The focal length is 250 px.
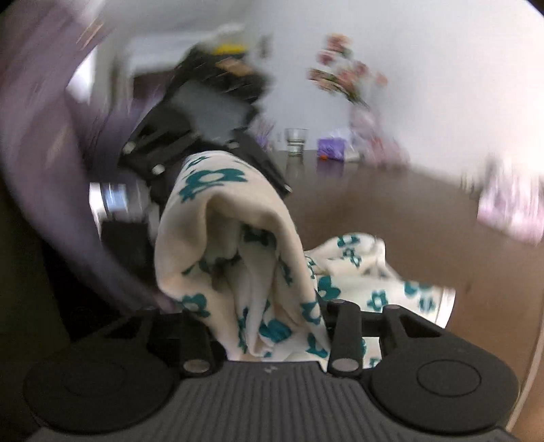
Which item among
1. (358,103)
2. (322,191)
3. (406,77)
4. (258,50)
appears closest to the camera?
(322,191)

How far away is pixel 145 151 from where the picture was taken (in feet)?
0.60

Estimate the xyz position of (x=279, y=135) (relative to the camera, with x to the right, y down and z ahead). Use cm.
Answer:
(5.4, -84.1, 210.9)

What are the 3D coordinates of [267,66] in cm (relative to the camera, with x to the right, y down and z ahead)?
(-6.6, -161.8, 211.6)

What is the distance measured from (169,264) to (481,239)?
1.361 ft

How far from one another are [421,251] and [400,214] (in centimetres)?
12.7

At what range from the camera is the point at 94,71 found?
7.902ft

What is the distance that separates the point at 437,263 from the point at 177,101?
32.3 cm

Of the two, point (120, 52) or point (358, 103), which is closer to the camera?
point (358, 103)

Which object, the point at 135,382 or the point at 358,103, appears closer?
the point at 135,382

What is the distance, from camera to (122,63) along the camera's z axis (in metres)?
2.86

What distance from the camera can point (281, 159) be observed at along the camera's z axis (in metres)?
0.87

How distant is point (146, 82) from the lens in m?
3.24

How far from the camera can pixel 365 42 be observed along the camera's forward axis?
2.995ft

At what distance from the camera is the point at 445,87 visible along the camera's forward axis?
64.2 centimetres

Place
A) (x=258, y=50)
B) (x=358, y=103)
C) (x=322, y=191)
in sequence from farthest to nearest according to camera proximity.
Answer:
(x=258, y=50)
(x=358, y=103)
(x=322, y=191)

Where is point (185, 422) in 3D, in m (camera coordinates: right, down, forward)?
(-0.017, 0.037, 0.037)

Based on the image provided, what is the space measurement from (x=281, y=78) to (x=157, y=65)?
2.69 m

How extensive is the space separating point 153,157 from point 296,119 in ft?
5.92

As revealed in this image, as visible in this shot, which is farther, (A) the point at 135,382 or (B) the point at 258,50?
(B) the point at 258,50

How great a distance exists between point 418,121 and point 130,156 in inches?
39.29

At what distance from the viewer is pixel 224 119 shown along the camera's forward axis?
0.24 m

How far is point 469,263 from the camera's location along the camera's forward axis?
240 millimetres
